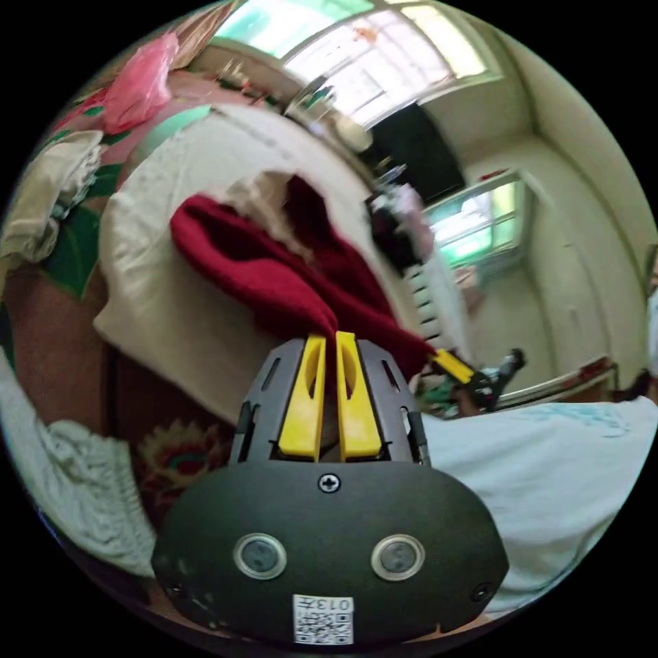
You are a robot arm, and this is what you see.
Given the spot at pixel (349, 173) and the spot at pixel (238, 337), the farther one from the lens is the spot at pixel (349, 173).
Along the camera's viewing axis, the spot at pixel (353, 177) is 40.3 inches out.
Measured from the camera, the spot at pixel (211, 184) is 11.0 inches away.
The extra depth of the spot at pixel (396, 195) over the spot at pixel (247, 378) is 19.5 inches.
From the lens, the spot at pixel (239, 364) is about 10.7 inches away.
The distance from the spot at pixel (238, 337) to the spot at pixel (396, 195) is 37.5 inches.
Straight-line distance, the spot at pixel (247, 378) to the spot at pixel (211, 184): 15.6 inches.
